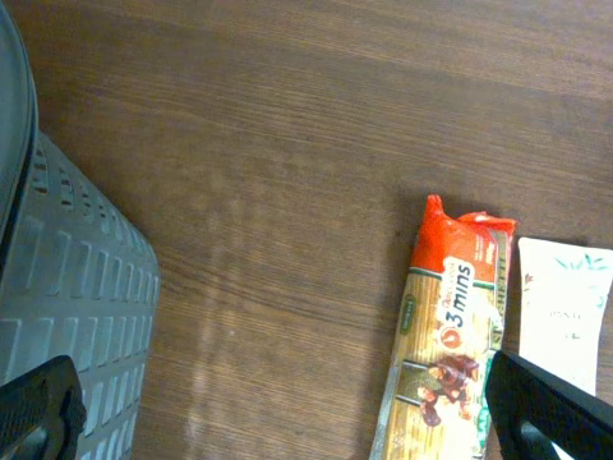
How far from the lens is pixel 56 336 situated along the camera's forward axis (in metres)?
0.18

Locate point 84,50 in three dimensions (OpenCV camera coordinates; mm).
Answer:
(-241, -195, 436)

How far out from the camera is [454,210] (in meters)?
0.40

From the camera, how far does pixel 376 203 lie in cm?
39.8

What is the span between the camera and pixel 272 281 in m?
0.38

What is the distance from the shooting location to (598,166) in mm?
408

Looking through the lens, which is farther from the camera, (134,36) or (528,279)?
(134,36)

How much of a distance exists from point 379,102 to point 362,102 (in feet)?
0.06

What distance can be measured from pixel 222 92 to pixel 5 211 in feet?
1.10

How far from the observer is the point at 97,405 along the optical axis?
0.797ft

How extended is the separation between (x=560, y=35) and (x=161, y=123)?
423mm

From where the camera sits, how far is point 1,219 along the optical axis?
11.5 cm

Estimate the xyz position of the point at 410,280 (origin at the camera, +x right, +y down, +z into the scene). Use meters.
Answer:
(0.088, 0.043, 0.356)

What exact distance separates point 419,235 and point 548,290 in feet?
0.38

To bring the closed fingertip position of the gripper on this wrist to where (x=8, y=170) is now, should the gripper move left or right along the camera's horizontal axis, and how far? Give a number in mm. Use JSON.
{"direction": "left", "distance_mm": 82}

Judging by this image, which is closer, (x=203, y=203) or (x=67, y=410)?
(x=67, y=410)

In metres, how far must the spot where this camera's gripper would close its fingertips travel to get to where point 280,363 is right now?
0.28

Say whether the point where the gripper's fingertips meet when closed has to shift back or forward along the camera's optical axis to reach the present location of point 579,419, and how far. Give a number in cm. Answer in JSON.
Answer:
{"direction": "back", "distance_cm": 2.4}

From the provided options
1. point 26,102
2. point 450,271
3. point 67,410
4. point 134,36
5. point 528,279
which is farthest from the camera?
point 134,36

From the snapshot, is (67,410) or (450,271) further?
(450,271)

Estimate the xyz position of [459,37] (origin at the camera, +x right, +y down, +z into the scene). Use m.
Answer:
(0.159, -0.201, 0.440)

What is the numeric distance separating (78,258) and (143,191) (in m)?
0.22

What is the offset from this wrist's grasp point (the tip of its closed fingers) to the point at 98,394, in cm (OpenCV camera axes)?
(-12.0, 6.5, 14.7)

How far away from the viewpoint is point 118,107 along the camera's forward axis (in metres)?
0.42

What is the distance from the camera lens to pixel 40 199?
15.2 centimetres

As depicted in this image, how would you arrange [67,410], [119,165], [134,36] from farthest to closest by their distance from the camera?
[134,36]
[119,165]
[67,410]

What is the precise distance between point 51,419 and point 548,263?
15.24 inches
